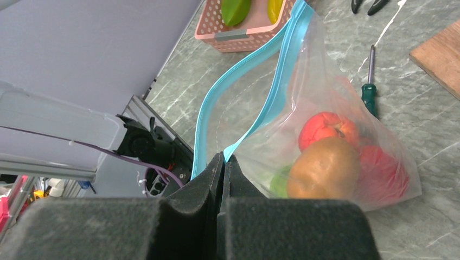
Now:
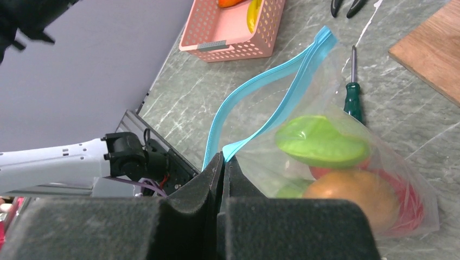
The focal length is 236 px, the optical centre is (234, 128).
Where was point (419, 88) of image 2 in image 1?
[438, 94]
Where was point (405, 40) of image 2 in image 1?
[428, 44]
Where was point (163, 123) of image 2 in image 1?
[169, 111]
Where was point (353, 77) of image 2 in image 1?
[370, 78]
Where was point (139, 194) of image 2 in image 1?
[143, 180]
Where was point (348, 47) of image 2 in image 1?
[367, 47]
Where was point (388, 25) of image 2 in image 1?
[411, 26]
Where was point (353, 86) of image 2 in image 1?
[369, 87]
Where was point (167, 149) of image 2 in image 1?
[173, 138]
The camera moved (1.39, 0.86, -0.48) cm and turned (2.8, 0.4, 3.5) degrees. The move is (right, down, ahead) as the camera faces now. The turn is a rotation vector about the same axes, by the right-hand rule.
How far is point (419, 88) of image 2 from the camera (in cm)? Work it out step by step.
In image 1: (438, 94)
Lens distortion: small
With the camera's turn undone = (438, 94) rotated by (-2.8, -0.4, -3.5) degrees = (432, 94)
Parallax in x = 432 − 419 = 13 px
Pixels from centre = 432 − 234 = 198 px
Depth = (focal length × move right − pixels from centre × move ahead) / parallax = (236 × 1.39 − 198 × (-0.48)) / 13 = (328.04 − (-95.04)) / 13 = 423.08 / 13 = 32.5 cm
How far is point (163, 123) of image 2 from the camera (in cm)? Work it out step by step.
In image 1: (169, 111)
Lens distortion: small
With the camera's turn undone = (169, 111) rotated by (-2.8, -0.4, -3.5) degrees = (167, 127)
Parallax in x = 167 − 163 = 4 px, too small to triangulate
Depth by eye ≈ 63.4 cm
